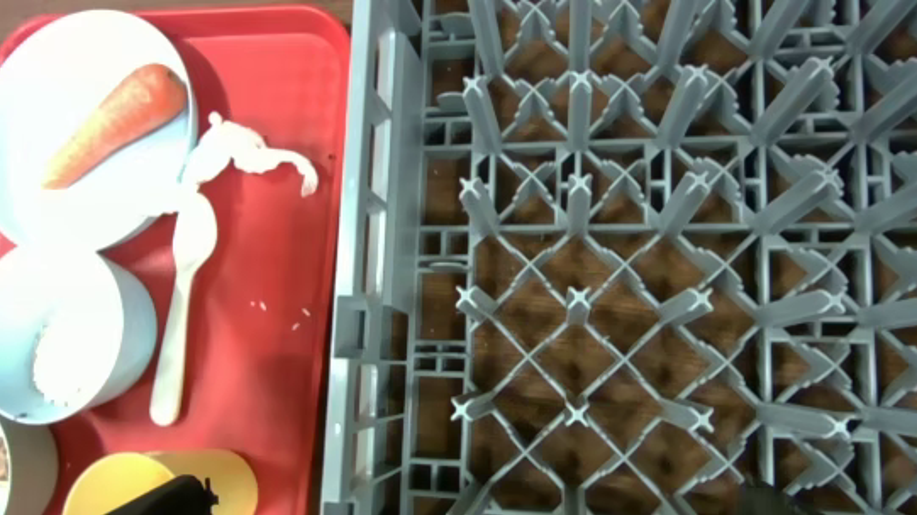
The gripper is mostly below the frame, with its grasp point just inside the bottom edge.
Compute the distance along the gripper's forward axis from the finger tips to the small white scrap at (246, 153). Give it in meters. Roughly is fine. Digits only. 0.31
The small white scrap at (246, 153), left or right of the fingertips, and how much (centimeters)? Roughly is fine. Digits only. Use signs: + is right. -15
